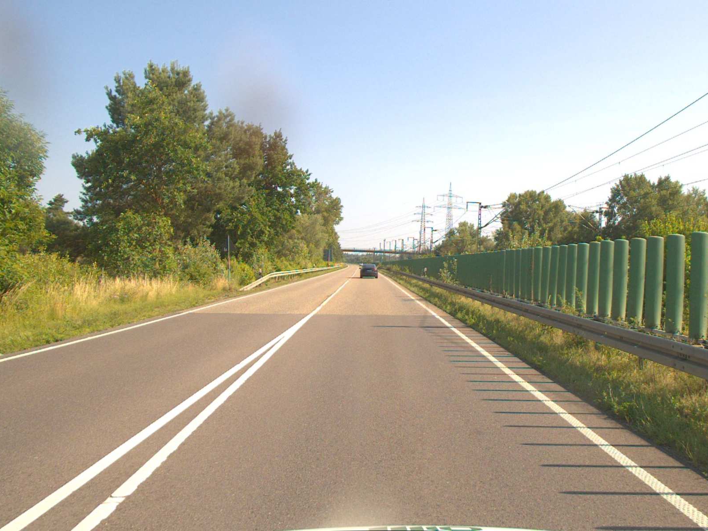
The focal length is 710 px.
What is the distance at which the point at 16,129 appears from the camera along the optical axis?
1758cm

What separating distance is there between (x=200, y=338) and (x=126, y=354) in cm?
272

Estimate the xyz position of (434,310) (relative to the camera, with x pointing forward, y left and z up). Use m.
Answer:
(22.99, -2.61, -1.38)

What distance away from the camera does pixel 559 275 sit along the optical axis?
14.4m

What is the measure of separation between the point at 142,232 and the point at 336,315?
45.1ft

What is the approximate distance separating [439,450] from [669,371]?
4235 millimetres

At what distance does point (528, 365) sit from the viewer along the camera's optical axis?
430 inches

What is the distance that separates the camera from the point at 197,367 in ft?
34.6

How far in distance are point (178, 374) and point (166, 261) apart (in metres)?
25.0

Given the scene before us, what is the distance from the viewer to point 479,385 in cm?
917

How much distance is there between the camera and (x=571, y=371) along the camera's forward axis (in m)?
9.75

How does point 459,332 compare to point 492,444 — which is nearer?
point 492,444

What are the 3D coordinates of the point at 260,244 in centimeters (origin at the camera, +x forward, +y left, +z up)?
(5711, 741, 155)

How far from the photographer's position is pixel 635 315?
10079mm

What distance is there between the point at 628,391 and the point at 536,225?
24641 mm

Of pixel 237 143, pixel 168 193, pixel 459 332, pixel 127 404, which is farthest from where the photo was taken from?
pixel 237 143

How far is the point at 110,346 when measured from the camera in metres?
13.2

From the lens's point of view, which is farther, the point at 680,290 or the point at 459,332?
the point at 459,332

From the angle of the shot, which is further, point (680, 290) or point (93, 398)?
point (680, 290)

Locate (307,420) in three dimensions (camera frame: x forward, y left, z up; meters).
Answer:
(7.08, 0.46, -1.45)

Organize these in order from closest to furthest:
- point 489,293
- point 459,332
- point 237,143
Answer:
1. point 459,332
2. point 489,293
3. point 237,143

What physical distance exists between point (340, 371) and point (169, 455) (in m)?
4.61

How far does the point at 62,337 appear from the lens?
14029 mm
